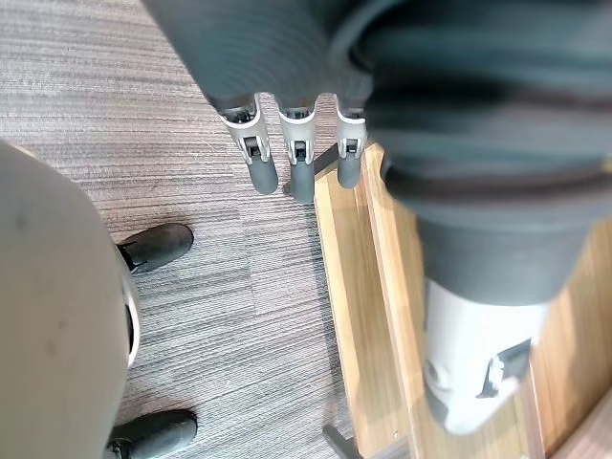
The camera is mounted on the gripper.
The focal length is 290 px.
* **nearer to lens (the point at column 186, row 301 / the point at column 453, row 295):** The point at column 453, row 295.
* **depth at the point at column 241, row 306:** 567 mm.
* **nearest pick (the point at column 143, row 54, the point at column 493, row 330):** The point at column 493, row 330.
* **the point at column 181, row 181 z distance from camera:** 529 mm.
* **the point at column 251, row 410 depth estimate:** 566 mm.
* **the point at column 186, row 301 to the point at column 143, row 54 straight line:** 447 mm.
